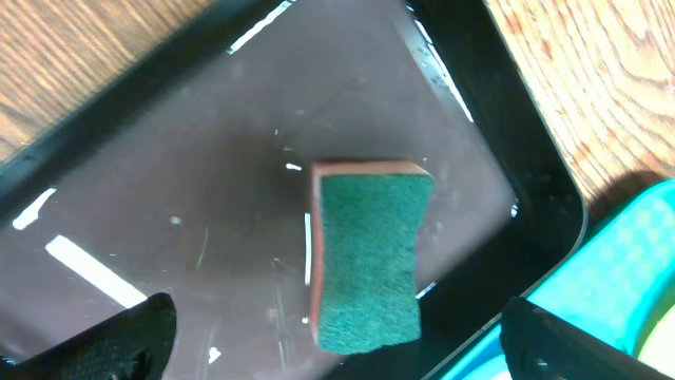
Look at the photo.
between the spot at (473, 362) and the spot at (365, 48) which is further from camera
the spot at (473, 362)
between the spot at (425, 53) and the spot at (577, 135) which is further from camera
the spot at (577, 135)
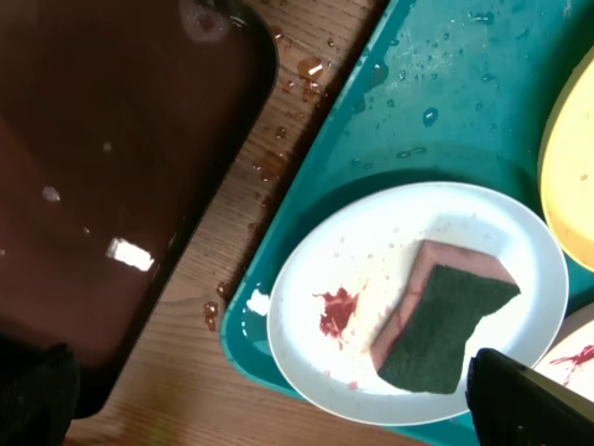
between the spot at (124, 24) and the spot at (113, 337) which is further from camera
the spot at (113, 337)
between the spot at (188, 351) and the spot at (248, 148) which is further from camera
the spot at (188, 351)
